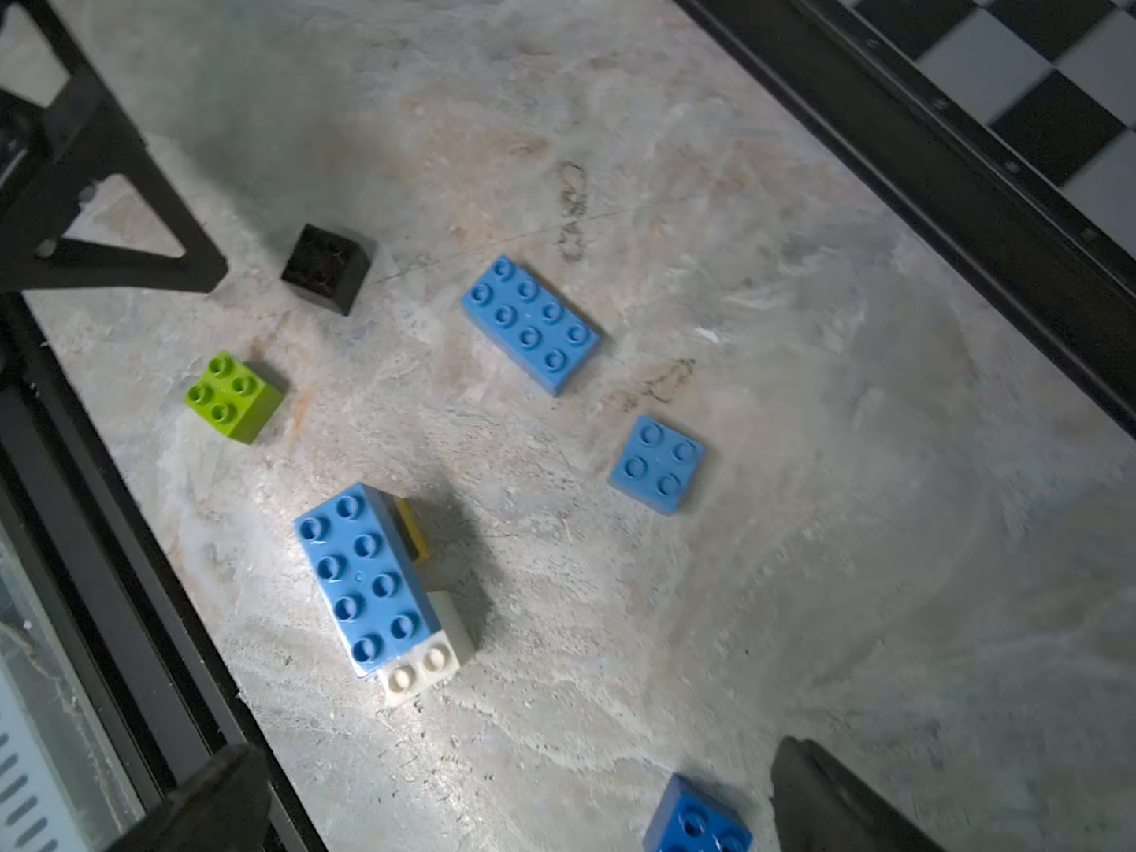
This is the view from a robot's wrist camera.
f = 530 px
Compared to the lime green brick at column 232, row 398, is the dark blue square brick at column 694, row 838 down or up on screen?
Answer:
Down.
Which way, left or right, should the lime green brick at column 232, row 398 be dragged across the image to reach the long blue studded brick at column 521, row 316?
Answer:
Right.
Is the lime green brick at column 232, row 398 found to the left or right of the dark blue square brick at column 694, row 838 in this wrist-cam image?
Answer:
Left.
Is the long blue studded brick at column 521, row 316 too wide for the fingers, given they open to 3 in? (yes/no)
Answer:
No.
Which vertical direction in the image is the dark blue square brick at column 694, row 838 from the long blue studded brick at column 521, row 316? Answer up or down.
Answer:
Down.
